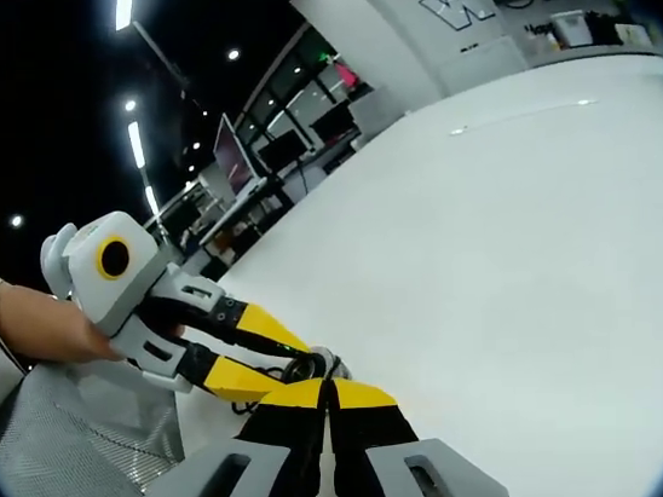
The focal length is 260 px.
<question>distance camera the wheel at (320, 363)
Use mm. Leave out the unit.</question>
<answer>133</answer>
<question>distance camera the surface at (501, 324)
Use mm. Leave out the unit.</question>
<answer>103</answer>
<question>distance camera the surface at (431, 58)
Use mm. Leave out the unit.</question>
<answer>1498</answer>
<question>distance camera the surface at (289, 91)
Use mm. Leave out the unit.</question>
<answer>3117</answer>
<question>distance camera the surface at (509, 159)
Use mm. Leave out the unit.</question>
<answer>211</answer>
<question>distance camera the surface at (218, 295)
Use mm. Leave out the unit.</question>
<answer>162</answer>
